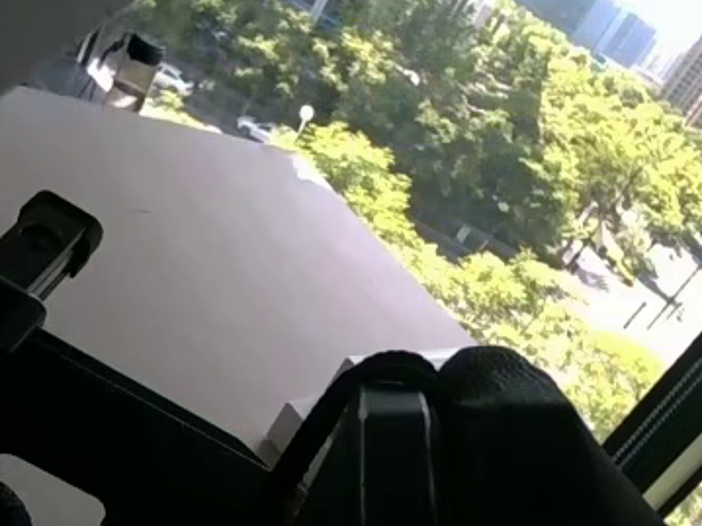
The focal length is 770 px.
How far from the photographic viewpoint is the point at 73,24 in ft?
0.279

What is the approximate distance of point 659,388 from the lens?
678 millimetres

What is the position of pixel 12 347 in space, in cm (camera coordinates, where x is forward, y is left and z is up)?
(10.9, 4.8, -1.2)

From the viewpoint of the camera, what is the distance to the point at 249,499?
0.401ft

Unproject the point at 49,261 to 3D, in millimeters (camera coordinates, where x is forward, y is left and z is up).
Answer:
(140, 54, 0)

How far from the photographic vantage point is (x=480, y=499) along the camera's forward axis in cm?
6.4

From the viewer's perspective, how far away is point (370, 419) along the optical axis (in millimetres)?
71

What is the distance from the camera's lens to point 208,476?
0.122 m

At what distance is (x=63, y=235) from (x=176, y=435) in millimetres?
48

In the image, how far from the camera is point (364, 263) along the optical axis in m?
0.767

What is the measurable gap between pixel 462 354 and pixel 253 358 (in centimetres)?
41.3

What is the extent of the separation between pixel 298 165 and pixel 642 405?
0.449 m

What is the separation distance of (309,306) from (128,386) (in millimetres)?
481

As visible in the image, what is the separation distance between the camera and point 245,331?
517mm

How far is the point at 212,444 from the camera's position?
0.408 feet

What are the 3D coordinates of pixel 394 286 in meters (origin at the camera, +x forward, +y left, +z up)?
(0.754, -0.041, -0.024)

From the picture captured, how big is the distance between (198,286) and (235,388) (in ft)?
0.342
